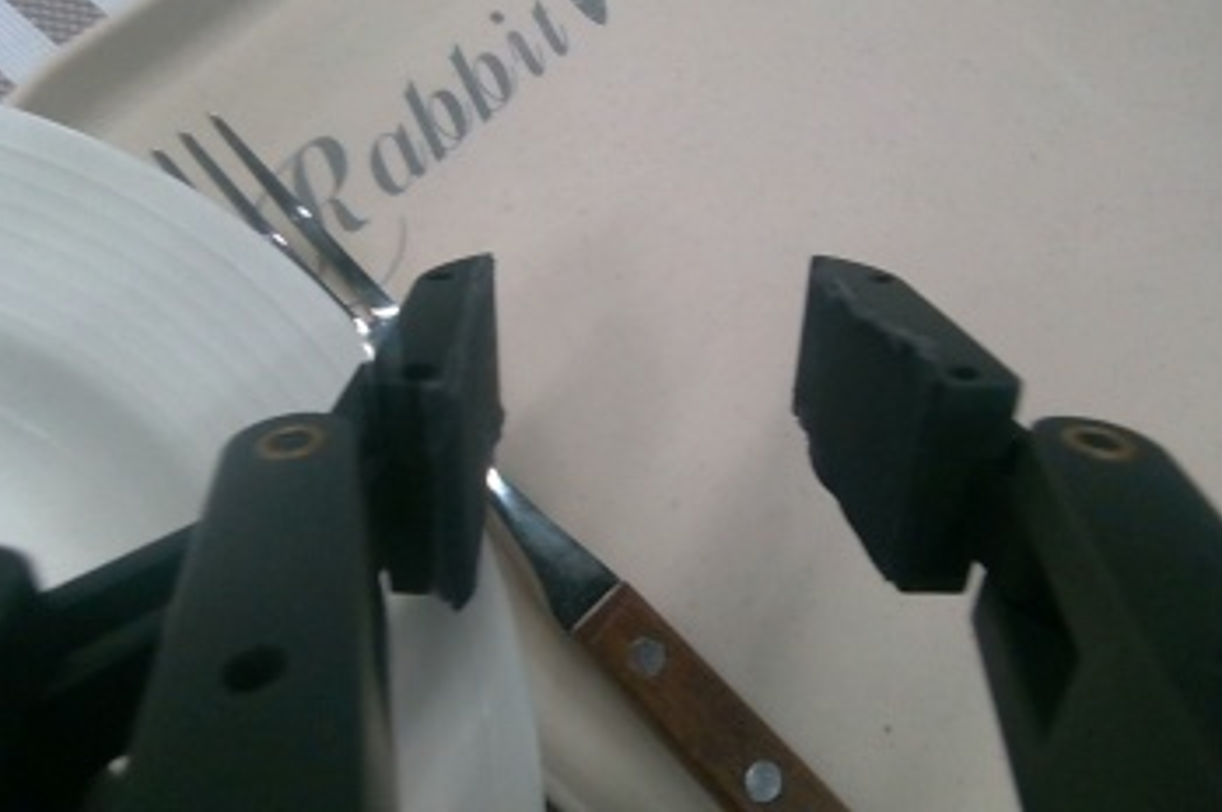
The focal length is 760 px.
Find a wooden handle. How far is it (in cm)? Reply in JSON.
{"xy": [744, 764], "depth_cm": 12.1}
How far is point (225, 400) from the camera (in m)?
0.109
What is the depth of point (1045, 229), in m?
0.170
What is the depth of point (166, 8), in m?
0.153
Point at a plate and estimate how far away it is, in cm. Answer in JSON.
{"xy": [92, 330], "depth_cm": 11.1}
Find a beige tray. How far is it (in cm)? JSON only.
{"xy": [1048, 138], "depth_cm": 17.7}
